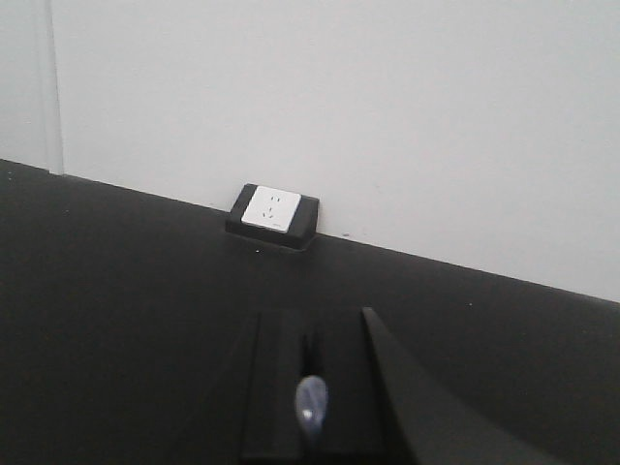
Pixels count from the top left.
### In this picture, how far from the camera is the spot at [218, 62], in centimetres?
84.5 centimetres

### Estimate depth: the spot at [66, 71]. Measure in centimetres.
93.8 centimetres

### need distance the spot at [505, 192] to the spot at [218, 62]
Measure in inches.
21.1 inches

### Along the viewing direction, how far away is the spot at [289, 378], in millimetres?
89 millimetres

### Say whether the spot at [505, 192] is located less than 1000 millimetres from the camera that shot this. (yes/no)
yes

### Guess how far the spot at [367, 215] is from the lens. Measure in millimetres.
860 millimetres

